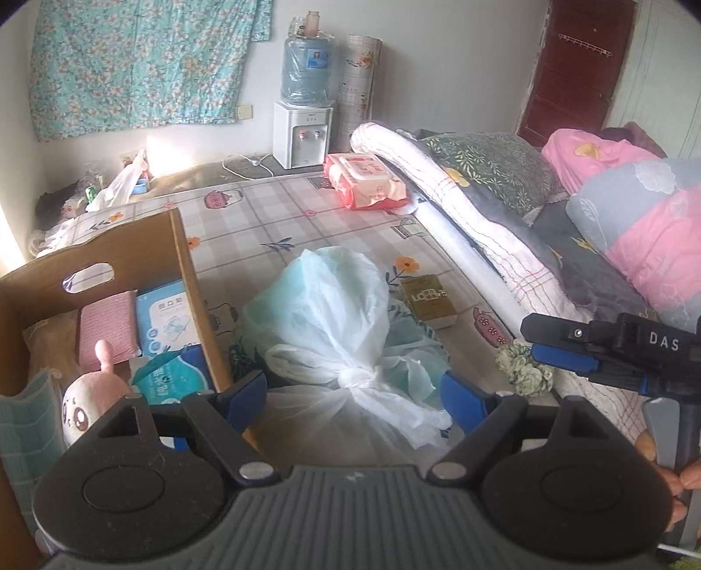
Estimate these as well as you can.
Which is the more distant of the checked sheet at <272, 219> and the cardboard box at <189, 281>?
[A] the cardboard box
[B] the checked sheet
B
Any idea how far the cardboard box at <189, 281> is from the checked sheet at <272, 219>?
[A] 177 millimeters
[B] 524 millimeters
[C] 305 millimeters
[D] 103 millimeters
C
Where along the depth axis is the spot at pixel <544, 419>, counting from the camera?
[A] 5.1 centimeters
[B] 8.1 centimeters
B
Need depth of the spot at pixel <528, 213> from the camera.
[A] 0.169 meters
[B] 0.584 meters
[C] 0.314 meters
B
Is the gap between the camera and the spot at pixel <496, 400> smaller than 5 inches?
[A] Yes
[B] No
A
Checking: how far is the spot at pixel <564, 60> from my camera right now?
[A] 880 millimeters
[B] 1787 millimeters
B
